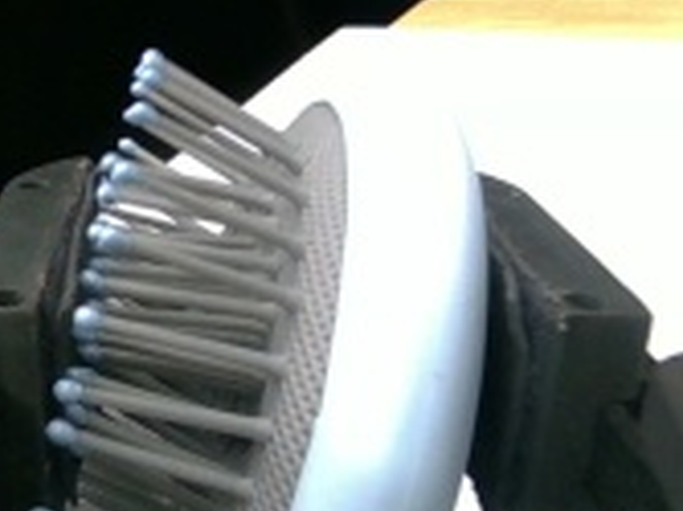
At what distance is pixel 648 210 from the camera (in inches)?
14.31

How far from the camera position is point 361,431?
2.99 inches

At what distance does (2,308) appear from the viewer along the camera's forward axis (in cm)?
7.4

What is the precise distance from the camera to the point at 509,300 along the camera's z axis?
85 millimetres

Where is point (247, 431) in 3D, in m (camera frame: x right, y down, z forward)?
(-0.009, 0.016, 0.080)

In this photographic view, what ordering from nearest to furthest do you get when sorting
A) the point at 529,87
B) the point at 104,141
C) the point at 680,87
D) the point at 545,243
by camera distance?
1. the point at 545,243
2. the point at 680,87
3. the point at 529,87
4. the point at 104,141

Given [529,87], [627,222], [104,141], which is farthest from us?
[104,141]

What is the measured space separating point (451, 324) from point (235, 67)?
1.392m

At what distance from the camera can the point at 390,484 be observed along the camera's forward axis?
0.248 ft

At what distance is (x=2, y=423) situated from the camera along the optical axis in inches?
2.97

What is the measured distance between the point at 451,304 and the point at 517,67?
0.426 metres

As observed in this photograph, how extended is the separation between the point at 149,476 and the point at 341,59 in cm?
51.0

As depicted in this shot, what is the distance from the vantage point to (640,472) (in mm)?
73

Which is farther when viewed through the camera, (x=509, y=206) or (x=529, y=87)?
(x=529, y=87)

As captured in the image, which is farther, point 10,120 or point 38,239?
point 10,120

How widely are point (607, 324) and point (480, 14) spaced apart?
539 mm

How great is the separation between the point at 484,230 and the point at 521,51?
434 mm

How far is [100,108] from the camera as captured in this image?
1.252 m

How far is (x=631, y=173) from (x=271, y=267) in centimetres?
32.2

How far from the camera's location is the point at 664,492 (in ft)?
0.229

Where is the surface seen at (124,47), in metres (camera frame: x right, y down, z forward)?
(-0.318, -0.306, 1.261)

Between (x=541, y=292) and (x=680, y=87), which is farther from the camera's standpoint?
(x=680, y=87)

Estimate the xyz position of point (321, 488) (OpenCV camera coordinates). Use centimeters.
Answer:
(-0.2, 1.9, 7.6)
